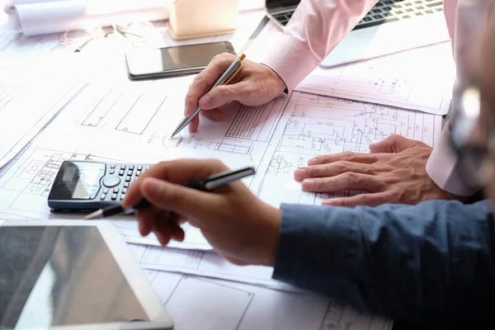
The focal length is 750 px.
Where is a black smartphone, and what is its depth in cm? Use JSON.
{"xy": [172, 59], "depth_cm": 85.7}
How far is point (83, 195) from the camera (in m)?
0.658
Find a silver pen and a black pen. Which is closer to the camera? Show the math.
Silver pen: pixel (218, 82), depth ≈ 77.3 cm
Black pen: pixel (196, 186), depth ≈ 59.2 cm
Depths: 59.2 < 77.3
Closer to the camera: black pen
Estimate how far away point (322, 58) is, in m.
0.850
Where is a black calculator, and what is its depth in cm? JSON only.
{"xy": [91, 185], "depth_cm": 66.7}
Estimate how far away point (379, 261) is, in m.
0.594
